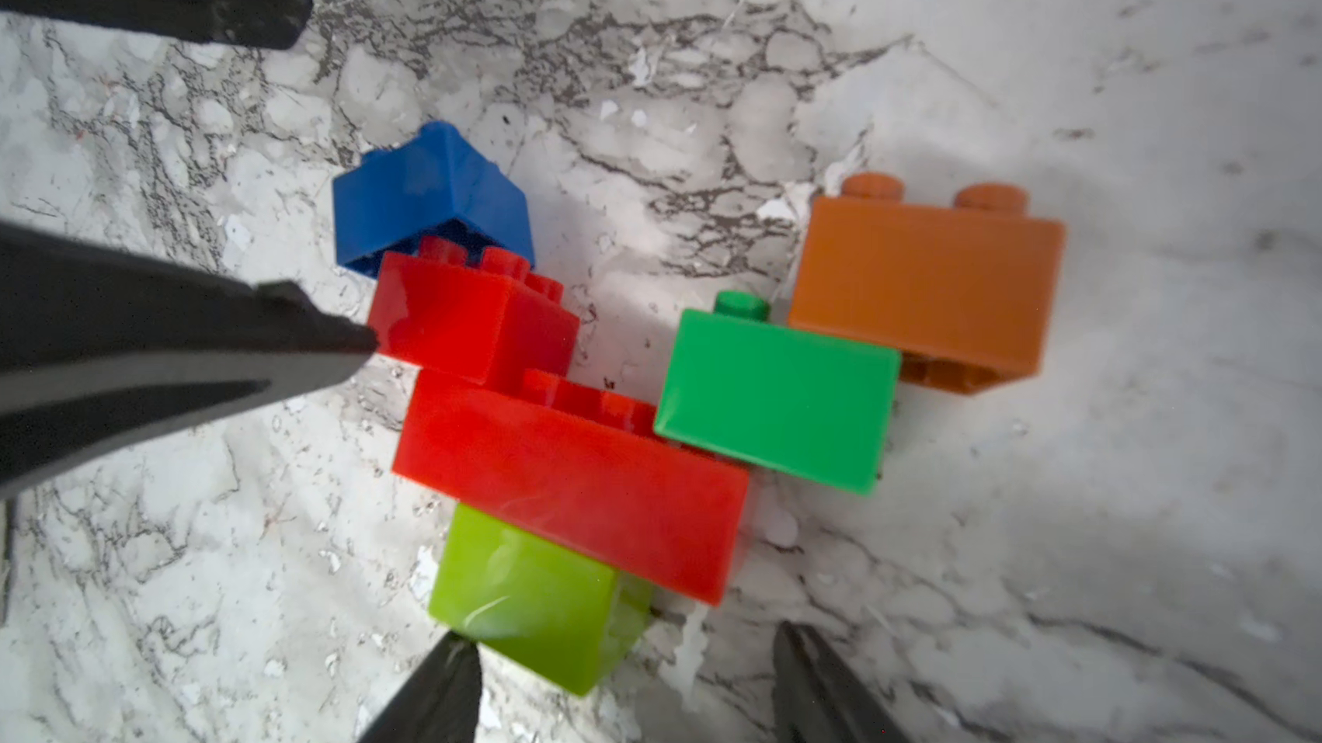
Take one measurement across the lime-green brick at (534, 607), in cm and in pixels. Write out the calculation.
Actual size: about 2.1 cm
Edge pixels: (512, 660), (560, 546)
Apparent size = sqrt((560 - 512)^2 + (660 - 546)^2) = 124 px
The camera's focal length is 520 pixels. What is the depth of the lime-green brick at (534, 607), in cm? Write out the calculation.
Depth = focal length * actual size / apparent size = 520 * 2.1 / 124 = 8.8 cm
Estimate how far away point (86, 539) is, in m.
0.177
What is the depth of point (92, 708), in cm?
16.5
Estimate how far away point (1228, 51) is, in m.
0.088
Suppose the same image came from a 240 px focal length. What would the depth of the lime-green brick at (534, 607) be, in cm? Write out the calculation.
Depth = focal length * actual size / apparent size = 240 * 2.1 / 124 = 4.1 cm
